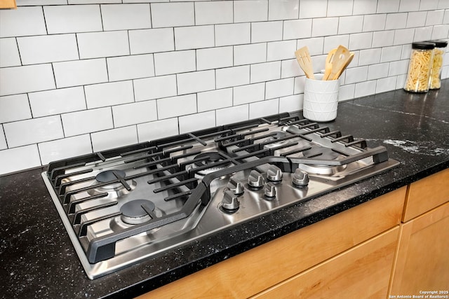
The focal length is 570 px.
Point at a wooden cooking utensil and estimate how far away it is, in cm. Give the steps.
Pixel: (339, 61)
Edges: (331, 79), (344, 47)
Size in pixels = √((344 - 331)² + (79 - 47)²) = 35 px
True size ≈ 12.7 cm
Distance = focal length · true size / size in pixels = 570 · 12.7 / 35 = 206.8 cm
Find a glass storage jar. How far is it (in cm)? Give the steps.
Pixel: (437, 64)
Edges: (433, 89), (440, 40)
Size in pixels = √((440 - 433)² + (89 - 40)²) = 49 px
True size ≈ 22.1 cm
Distance = focal length · true size / size in pixels = 570 · 22.1 / 49 = 257.1 cm
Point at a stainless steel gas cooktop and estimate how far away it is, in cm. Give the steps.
Pixel: (199, 183)
Edges: (62, 217), (382, 147)
Size in pixels = √((382 - 62)² + (217 - 147)²) = 328 px
True size ≈ 94.5 cm
Distance = focal length · true size / size in pixels = 570 · 94.5 / 328 = 164.2 cm
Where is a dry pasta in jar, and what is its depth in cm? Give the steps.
Pixel: (419, 67)
Edges: (414, 92), (424, 42)
Size in pixels = √((424 - 414)² + (92 - 42)²) = 51 px
True size ≈ 22.4 cm
Distance = focal length · true size / size in pixels = 570 · 22.4 / 51 = 250.4 cm
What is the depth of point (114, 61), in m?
1.808
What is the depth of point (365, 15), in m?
2.335
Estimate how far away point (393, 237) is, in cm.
178.5
